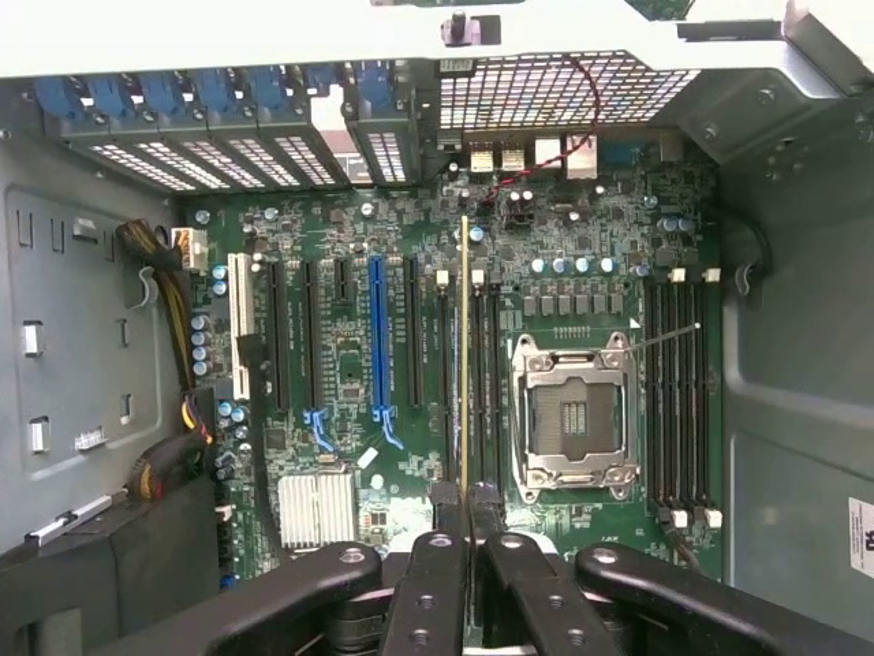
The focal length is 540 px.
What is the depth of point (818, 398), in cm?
24.8
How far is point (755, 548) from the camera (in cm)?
30.1
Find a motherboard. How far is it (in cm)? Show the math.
Position in the image: (590, 427)
Edge pixels: (198, 377), (719, 360)
Size in the image = sqrt((719 - 198)^2 + (377 - 360)^2) = 521 px
True size: about 31.8 cm
Depth = focal length * true size / size in the image = 540 * 31.8 / 521 = 33.0 cm
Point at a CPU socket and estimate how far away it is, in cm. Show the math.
Position in the image: (575, 397)
Edge pixels: (572, 350), (576, 487)
Size in the image = sqrt((576 - 572)^2 + (487 - 350)^2) = 137 px
True size: about 8.2 cm
Depth = focal length * true size / size in the image = 540 * 8.2 / 137 = 32.3 cm
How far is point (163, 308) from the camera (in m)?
0.31
